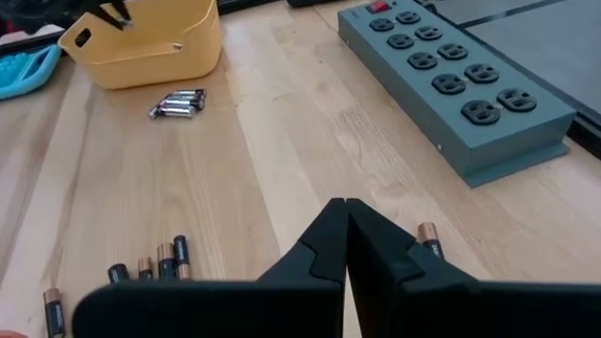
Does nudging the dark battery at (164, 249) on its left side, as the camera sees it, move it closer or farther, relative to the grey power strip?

closer

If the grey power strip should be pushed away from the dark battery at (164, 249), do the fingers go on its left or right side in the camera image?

left

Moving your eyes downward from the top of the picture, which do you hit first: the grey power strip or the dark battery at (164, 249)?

the grey power strip

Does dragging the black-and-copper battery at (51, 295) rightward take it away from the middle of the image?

no

